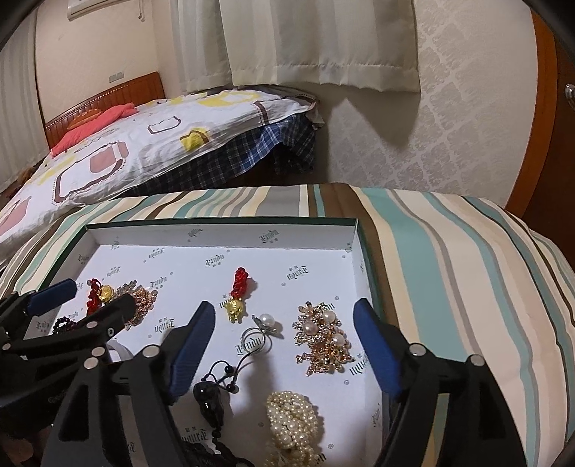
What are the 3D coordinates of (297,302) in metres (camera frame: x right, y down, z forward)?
(0.008, 0.052, 0.165)

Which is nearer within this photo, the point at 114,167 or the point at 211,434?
the point at 211,434

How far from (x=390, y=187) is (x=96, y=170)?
914 millimetres

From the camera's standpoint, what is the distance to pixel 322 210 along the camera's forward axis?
245 mm

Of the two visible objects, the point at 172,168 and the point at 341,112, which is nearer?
the point at 172,168

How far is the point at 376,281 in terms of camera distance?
0.457 ft

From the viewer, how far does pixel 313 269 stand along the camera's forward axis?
0.619 ft

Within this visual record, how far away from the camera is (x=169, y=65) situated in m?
1.552

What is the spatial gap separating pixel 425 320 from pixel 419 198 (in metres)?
0.221

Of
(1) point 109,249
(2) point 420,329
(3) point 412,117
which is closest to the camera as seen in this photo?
(2) point 420,329

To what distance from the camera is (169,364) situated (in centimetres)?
6.3

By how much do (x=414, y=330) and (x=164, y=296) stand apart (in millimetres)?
204

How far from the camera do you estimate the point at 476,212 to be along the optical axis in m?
0.262

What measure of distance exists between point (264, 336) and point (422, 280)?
0.456 ft

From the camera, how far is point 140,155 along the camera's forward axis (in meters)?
0.506

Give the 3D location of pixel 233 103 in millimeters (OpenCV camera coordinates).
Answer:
(-183, -453, 691)

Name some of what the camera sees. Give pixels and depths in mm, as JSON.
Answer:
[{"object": "red-knot gold charm", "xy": [237, 297], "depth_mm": 166}]

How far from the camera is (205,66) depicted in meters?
0.882
